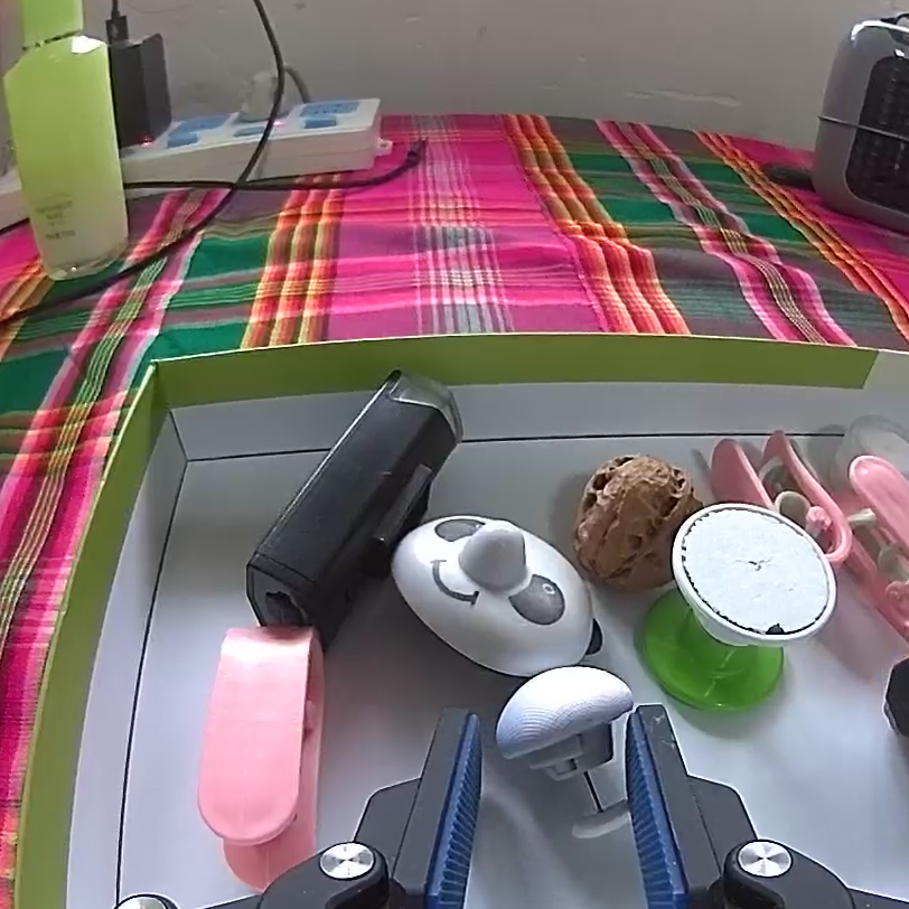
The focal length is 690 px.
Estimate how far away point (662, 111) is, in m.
0.501
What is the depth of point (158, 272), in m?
0.243
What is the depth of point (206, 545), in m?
0.156
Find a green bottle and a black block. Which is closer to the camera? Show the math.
Green bottle: pixel (65, 118), depth ≈ 18.9 cm
Black block: pixel (356, 509), depth ≈ 13.6 cm
Depths: 13.6 < 18.9
Closer: black block
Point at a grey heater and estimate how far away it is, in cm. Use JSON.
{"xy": [905, 129], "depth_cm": 31.2}
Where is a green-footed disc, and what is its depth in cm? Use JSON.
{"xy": [731, 610], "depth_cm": 12.1}
